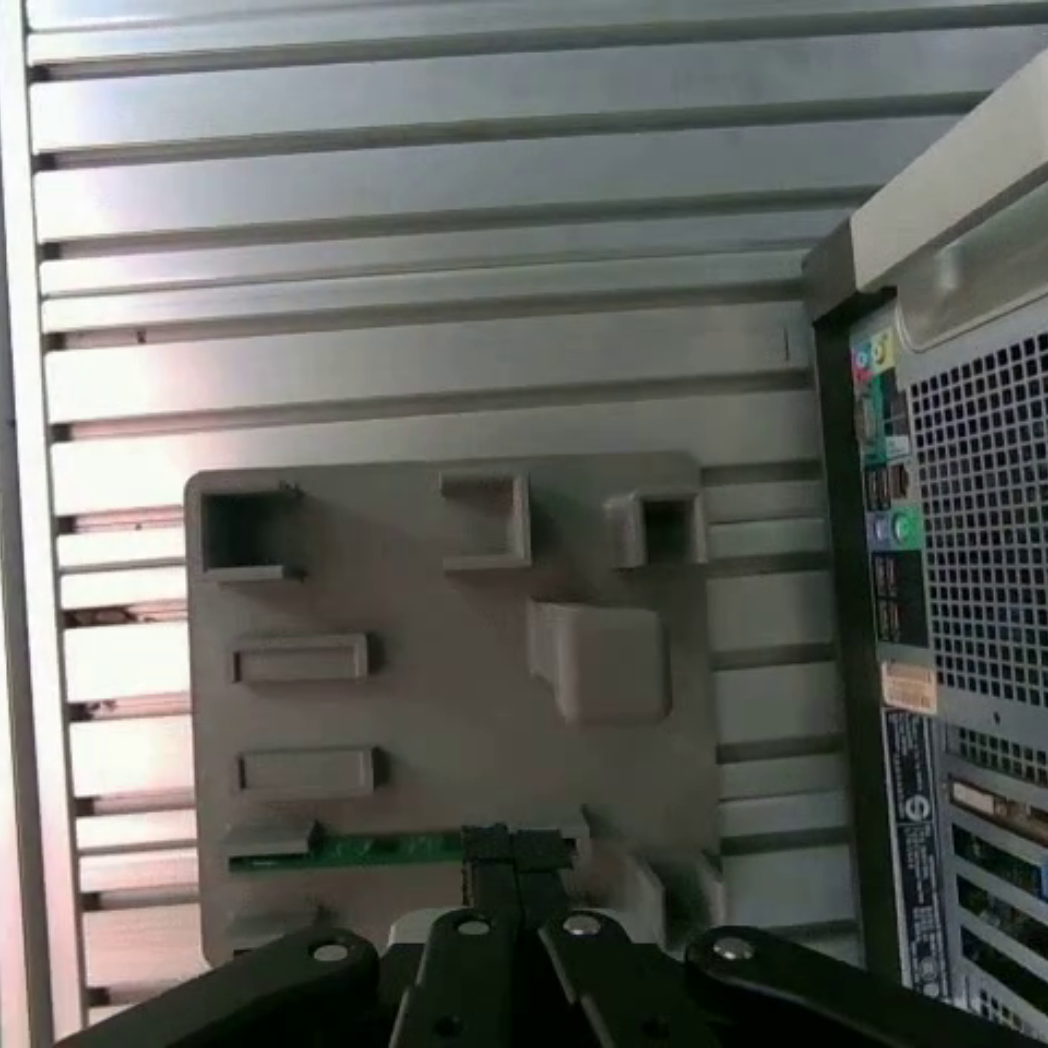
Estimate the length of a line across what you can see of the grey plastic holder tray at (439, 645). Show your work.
Actual size ≈ 21.4 cm
Edges: (194, 718), (707, 693)
Apparent size = √((707 − 194)² + (718 − 693)²) = 514 px
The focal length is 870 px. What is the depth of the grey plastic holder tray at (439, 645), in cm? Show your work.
Distance = focal length × actual size ÷ apparent size = 870 × 21.4 ÷ 514 = 36.2 cm
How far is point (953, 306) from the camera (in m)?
0.291
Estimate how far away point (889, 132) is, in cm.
37.9
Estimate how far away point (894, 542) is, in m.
0.335
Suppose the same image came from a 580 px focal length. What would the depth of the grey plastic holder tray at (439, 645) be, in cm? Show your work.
Distance = focal length × actual size ÷ apparent size = 580 × 21.4 ÷ 514 = 24.1 cm
